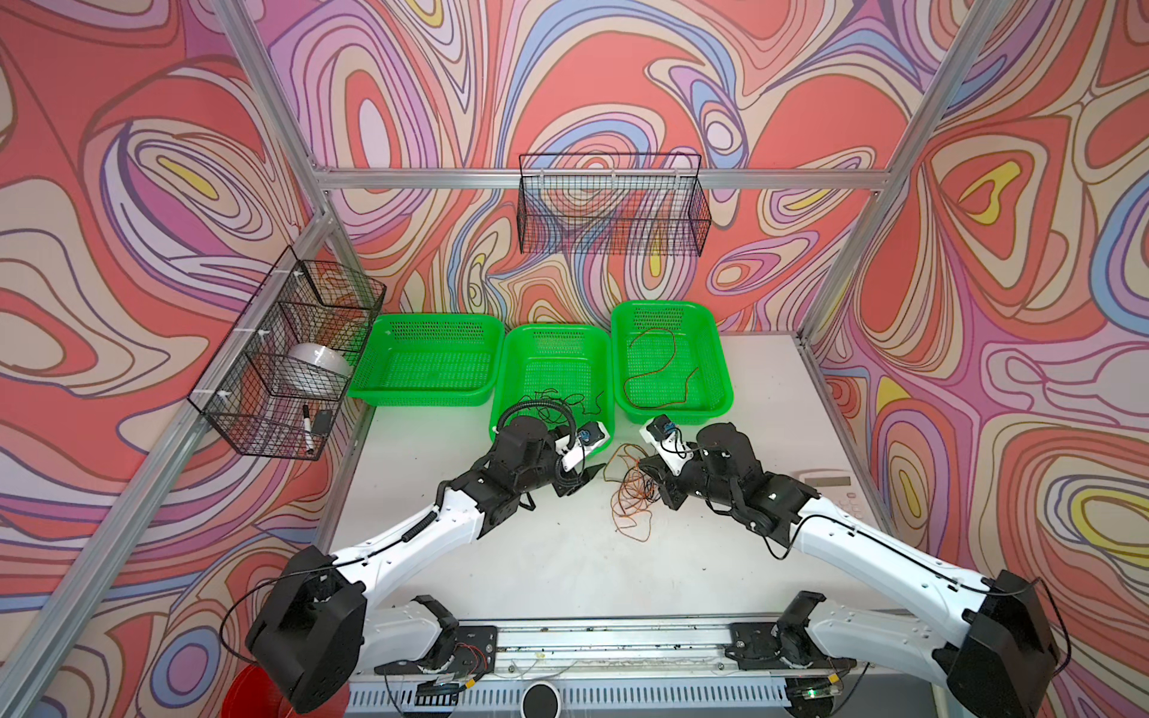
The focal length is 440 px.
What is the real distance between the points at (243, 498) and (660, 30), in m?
1.074
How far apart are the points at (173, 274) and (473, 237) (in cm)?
57.6
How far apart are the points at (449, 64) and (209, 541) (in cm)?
88.6
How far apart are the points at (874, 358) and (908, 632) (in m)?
0.661
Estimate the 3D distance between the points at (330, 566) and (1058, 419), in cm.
94.9
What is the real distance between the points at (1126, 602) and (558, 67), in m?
1.136
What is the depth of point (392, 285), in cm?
114.2
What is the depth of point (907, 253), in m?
0.872
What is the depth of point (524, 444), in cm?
61.8
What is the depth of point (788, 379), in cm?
115.6
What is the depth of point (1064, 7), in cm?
61.8
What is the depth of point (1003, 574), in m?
0.435
